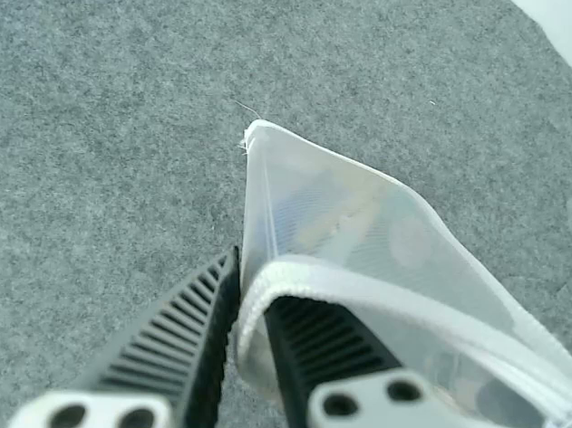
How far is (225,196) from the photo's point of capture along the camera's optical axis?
266 millimetres

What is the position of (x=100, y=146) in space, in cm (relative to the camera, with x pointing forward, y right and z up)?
(25.7, -11.6, 4.3)

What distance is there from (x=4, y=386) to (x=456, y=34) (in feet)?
1.265

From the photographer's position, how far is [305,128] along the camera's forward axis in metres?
0.286

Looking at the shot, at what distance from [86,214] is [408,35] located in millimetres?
263

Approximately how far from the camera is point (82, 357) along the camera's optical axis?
0.766ft

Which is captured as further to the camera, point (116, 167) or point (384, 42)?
point (384, 42)

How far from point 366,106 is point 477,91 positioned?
0.092 meters

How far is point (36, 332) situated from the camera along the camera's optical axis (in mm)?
231

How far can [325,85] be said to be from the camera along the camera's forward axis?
295mm

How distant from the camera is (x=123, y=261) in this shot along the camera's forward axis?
24.6 cm

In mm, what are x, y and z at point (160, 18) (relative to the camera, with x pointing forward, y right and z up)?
(282, -86, 134)

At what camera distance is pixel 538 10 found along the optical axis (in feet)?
1.110

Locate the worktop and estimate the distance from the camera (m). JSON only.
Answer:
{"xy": [105, 132], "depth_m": 0.259}

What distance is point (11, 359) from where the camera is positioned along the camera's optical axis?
22.7 centimetres

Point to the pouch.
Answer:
(358,223)

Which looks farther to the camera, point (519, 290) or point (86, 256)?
point (519, 290)

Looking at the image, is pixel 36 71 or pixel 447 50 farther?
pixel 447 50

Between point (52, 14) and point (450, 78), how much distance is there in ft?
0.932
